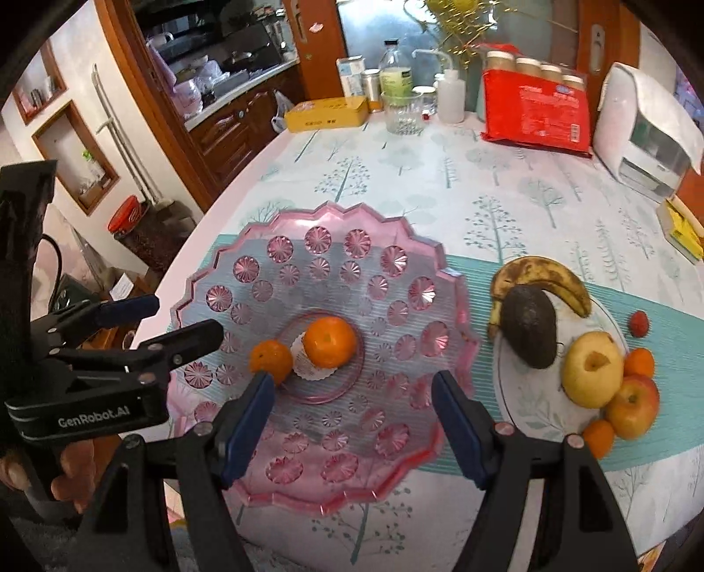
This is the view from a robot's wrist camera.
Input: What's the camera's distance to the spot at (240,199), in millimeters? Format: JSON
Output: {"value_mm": 425}
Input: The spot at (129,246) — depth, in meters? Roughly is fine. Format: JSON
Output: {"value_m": 0.94}
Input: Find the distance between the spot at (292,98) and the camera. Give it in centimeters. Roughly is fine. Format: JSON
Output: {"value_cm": 156}
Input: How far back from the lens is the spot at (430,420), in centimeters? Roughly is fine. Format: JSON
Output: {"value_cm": 16}
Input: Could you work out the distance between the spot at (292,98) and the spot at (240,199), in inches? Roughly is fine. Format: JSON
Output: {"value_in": 70}
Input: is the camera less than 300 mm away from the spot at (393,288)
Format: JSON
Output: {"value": true}
